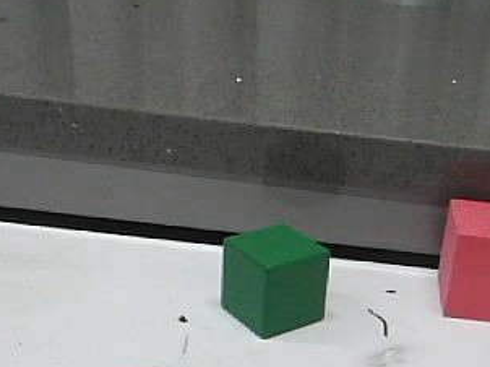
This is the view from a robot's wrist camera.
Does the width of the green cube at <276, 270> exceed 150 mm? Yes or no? no
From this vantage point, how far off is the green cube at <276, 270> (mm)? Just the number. 465
